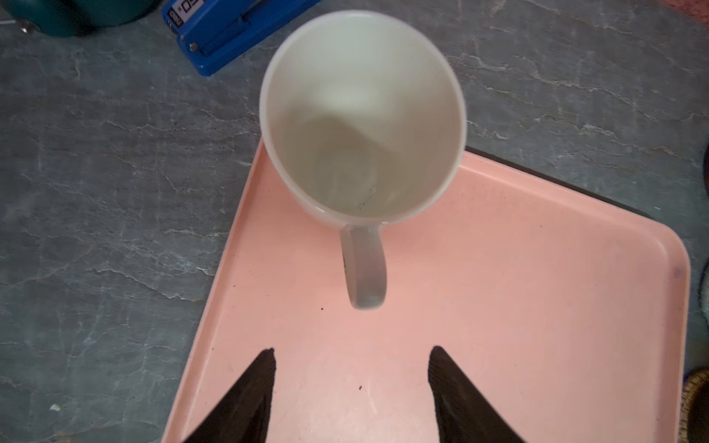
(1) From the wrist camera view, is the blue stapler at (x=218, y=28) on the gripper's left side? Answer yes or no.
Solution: yes
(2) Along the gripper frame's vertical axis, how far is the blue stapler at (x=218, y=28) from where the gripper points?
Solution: up by 121 millimetres
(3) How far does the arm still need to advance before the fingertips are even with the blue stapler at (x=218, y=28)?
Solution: 154 millimetres
